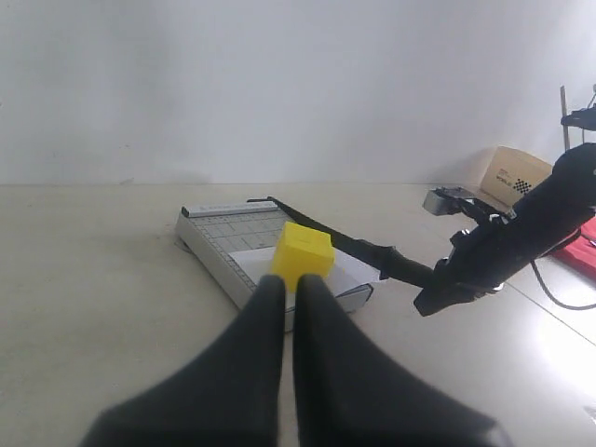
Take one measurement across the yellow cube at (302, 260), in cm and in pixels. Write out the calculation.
Real span ≈ 6.8 cm
Opposite edges: (275, 251), (330, 269)
Apparent span = √((330 − 275)² + (269 − 251)²) = 58 px
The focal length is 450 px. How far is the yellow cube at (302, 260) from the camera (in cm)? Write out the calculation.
Depth = focal length × real span / apparent span = 450 × 6.8 / 58 = 52.8 cm
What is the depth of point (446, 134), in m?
1.20
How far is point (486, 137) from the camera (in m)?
1.35
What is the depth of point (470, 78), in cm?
112.6
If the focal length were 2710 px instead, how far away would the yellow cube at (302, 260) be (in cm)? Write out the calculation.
Depth = focal length × real span / apparent span = 2710 × 6.8 / 58 = 317.7 cm
